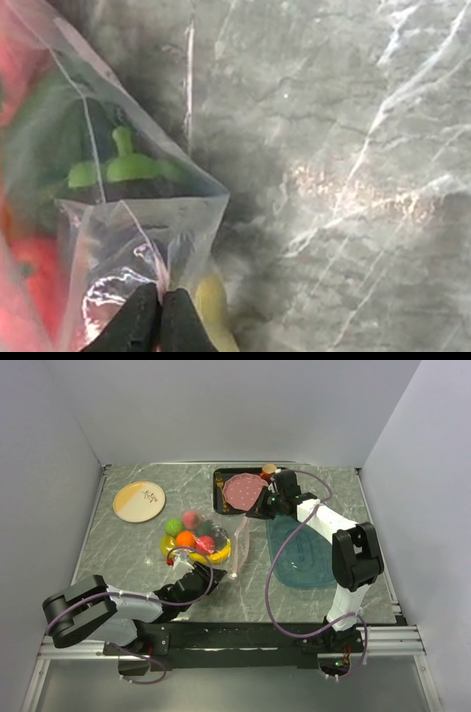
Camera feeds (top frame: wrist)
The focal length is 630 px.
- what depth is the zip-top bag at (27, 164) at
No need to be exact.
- 26 cm
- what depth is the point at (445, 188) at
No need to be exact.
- 22 cm
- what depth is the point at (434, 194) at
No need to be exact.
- 22 cm
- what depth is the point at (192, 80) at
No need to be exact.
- 28 cm
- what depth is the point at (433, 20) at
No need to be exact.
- 21 cm
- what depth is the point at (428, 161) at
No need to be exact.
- 22 cm
